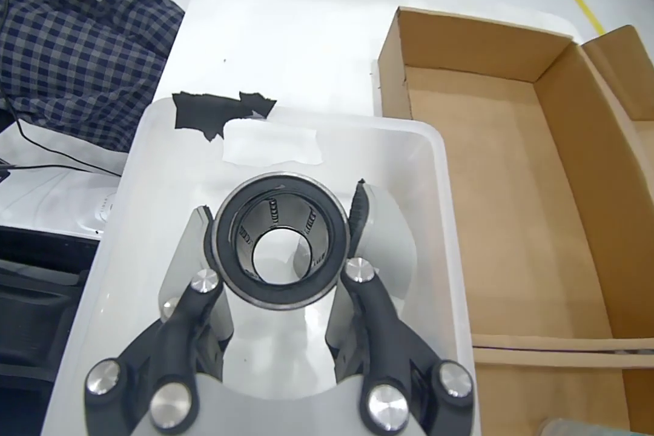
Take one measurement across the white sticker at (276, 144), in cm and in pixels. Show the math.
True size ≈ 7.1 cm
Opposite edges: (223, 140), (320, 149)
Apparent size = √((320 − 223)² + (149 − 140)²) = 97 px
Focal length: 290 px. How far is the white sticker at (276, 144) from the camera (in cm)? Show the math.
Depth = focal length × true size ÷ apparent size = 290 × 7.1 ÷ 97 = 21.2 cm
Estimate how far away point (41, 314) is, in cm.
50.3
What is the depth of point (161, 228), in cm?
23.1
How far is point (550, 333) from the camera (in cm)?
22.7
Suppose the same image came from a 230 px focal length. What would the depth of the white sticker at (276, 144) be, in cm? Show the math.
Depth = focal length × true size ÷ apparent size = 230 × 7.1 ÷ 97 = 16.8 cm
